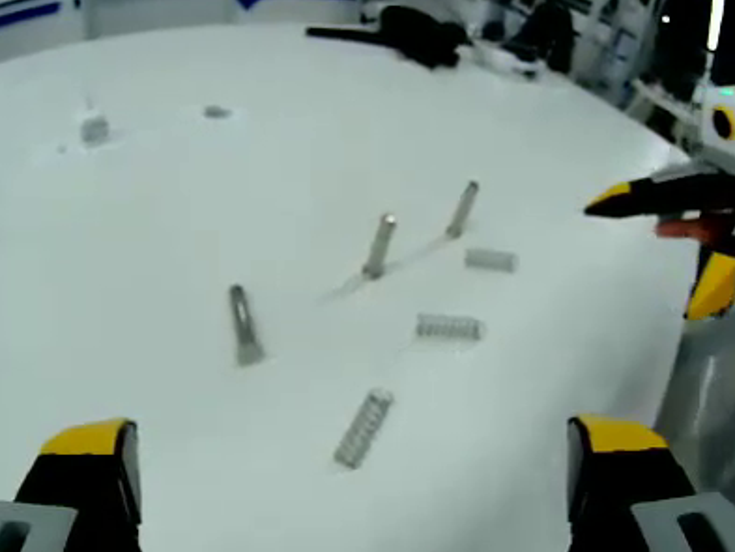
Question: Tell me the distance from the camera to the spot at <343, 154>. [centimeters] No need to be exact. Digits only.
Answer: 45

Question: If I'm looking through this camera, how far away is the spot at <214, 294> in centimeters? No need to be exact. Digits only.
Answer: 27

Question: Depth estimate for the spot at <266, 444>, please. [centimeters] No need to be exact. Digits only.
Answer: 21

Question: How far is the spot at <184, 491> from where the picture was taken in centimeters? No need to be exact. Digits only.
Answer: 17

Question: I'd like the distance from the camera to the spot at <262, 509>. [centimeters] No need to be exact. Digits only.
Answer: 18

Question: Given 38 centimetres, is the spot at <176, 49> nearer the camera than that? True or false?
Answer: false

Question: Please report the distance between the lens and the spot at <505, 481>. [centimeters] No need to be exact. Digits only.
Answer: 22

